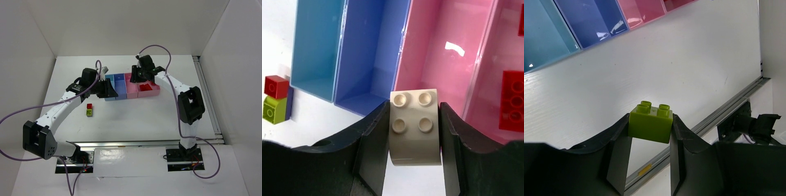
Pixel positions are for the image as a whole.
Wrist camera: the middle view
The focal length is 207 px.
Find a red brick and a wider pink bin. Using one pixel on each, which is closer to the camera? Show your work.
Red brick: pixel (275, 86), depth ~ 33.9 cm
Wider pink bin: pixel (498, 60), depth ~ 23.2 cm
Depths: 23.2 < 33.9
Closer to the camera: wider pink bin
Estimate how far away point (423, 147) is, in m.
0.124
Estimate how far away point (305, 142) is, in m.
0.377
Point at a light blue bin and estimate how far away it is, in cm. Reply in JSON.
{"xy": [319, 33], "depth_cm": 28.4}
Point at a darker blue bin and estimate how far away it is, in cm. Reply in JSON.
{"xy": [372, 33], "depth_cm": 27.2}
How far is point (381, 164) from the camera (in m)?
0.107
